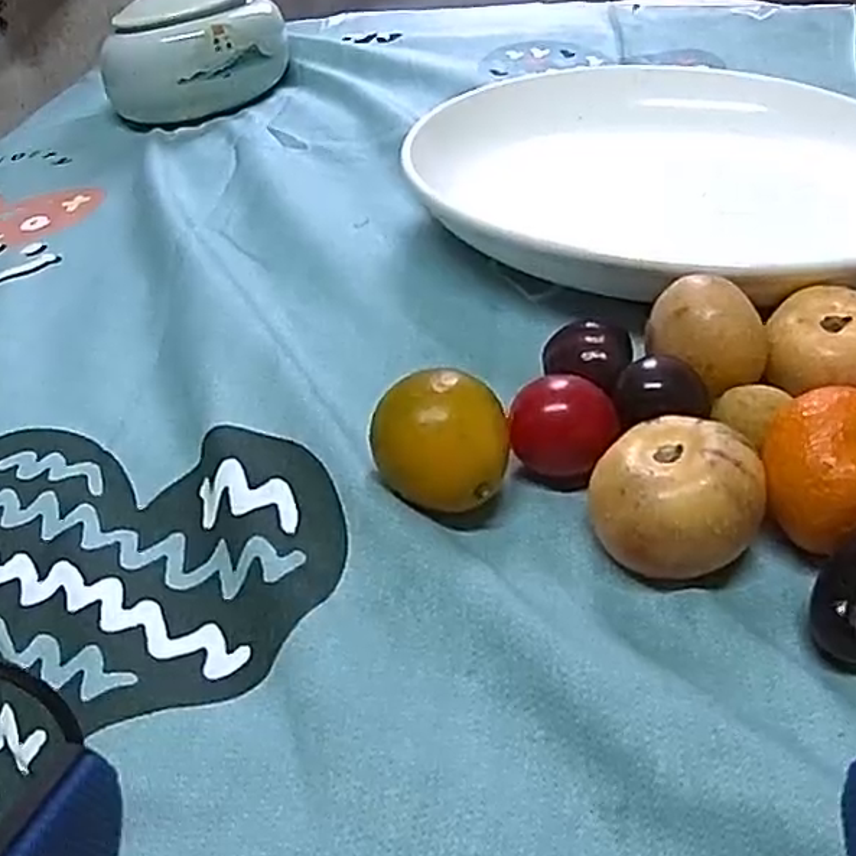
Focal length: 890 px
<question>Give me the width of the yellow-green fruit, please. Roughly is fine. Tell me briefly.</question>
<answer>Just about 4 centimeters.</answer>
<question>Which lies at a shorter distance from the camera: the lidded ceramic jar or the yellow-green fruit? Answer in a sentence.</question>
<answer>The nearer one is the yellow-green fruit.</answer>
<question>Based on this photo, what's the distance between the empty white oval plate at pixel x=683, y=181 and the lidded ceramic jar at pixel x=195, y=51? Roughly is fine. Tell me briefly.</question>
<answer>Close to 34 centimeters.</answer>
